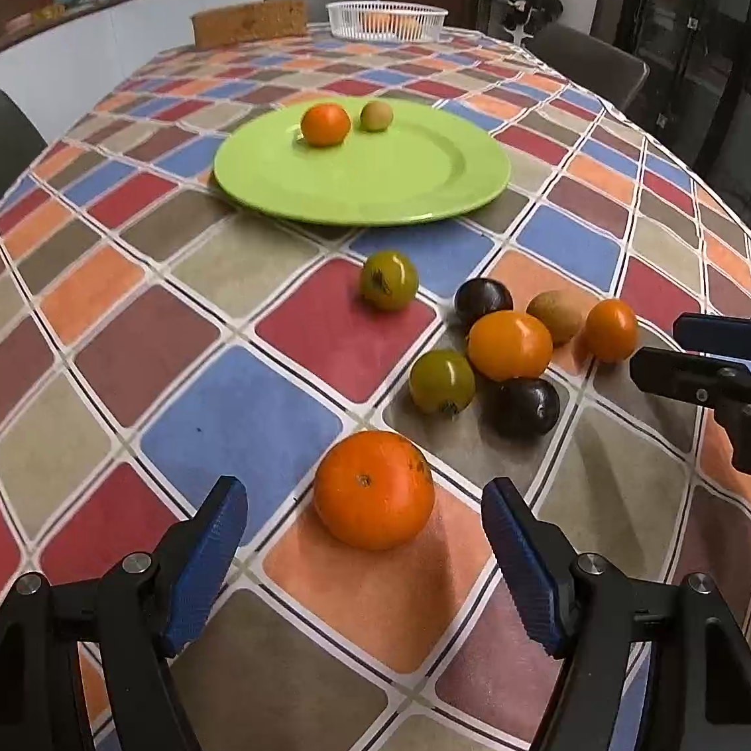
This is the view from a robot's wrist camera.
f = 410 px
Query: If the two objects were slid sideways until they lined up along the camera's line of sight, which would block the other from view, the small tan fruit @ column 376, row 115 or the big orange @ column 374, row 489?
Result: the big orange
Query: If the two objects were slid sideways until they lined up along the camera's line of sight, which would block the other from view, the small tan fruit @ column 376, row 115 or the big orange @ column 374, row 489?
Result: the big orange
